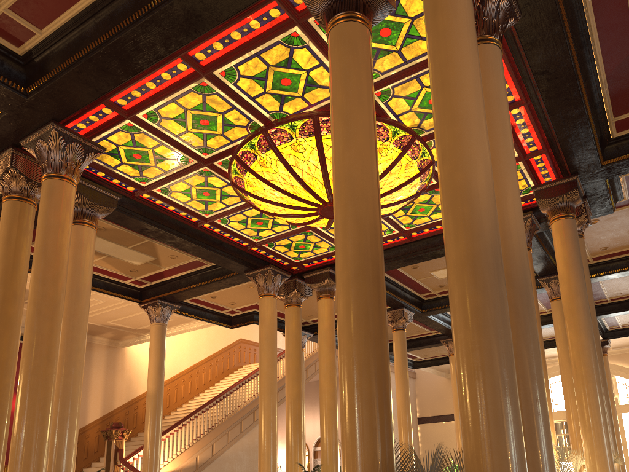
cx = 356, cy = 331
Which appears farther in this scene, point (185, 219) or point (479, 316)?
point (185, 219)

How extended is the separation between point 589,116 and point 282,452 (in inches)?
750

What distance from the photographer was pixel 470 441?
301 centimetres

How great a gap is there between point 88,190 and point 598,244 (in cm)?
945

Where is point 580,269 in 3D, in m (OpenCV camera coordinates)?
(3.18, -0.88, 7.60)

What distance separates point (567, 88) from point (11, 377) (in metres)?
6.99

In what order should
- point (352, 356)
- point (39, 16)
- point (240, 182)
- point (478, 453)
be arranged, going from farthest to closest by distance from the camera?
point (240, 182) > point (39, 16) > point (352, 356) > point (478, 453)

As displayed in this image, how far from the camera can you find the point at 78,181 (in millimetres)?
6364

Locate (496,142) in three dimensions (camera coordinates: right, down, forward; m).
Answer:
(1.08, -1.49, 4.22)

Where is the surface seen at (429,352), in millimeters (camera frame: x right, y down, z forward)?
(2839, 821, 20649)

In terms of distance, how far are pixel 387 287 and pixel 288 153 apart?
6.06m

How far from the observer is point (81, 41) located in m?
5.12

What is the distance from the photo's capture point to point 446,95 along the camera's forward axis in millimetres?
3534

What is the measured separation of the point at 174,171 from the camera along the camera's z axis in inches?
298

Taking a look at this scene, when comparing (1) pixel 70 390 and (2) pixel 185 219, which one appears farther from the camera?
(2) pixel 185 219

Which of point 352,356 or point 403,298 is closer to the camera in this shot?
point 352,356

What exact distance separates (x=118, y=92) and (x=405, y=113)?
10.9 ft

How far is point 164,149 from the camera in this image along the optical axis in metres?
7.05

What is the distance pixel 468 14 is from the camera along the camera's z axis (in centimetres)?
370

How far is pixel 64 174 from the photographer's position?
6121mm

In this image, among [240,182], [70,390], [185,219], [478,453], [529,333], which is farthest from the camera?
[185,219]

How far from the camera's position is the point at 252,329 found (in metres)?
22.7

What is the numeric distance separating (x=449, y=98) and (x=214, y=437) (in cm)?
1281
